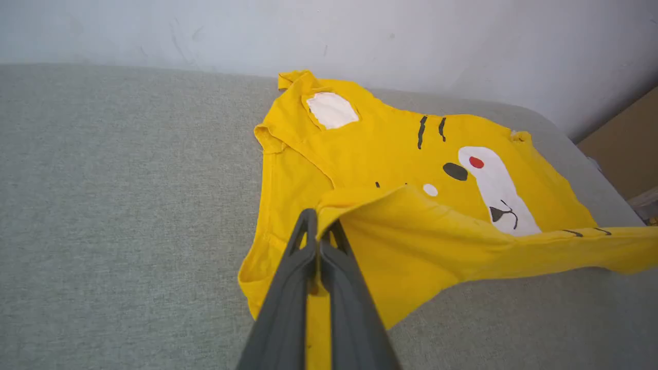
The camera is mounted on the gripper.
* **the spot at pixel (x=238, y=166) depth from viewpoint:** 25.8 centimeters.
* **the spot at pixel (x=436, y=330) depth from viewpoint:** 21.3 centimeters.
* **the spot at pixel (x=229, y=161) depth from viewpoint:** 26.0 centimeters.
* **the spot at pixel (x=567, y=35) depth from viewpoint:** 54.9 centimeters.
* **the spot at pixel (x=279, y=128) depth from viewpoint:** 29.4 centimeters.
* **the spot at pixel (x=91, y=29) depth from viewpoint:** 39.1 centimeters.
